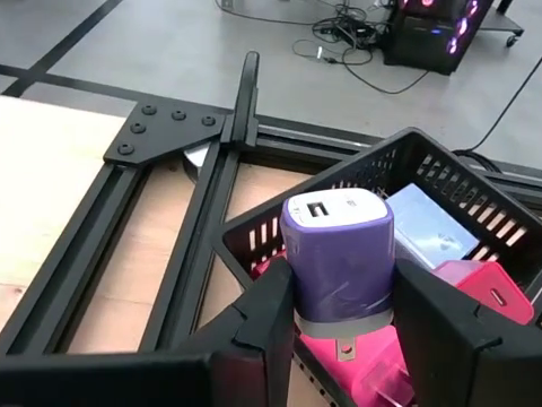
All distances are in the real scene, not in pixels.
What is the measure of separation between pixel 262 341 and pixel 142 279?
15.6cm

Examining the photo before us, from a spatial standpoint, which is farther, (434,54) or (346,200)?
(434,54)

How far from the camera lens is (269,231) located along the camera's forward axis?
18.1cm

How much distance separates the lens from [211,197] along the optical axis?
0.219 meters

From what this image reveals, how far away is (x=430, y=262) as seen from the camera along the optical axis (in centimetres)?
18.9

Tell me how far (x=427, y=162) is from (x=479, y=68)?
2.514 meters

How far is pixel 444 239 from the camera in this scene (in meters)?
0.200

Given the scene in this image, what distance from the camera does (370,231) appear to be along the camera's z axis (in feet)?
0.291

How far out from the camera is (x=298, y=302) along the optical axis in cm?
9.7

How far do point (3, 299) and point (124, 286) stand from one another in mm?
52

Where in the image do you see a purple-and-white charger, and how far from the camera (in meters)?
(338, 260), 0.090 meters

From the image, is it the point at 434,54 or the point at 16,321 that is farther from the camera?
the point at 434,54

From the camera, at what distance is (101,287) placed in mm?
197

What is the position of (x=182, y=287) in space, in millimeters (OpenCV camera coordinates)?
(-43, 42, 186)

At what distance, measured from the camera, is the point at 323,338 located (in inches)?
3.79

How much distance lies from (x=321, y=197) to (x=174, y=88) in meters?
1.780

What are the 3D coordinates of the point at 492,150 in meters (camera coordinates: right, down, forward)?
(1.100, -0.261, 1.710)

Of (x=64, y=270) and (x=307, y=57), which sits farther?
(x=307, y=57)
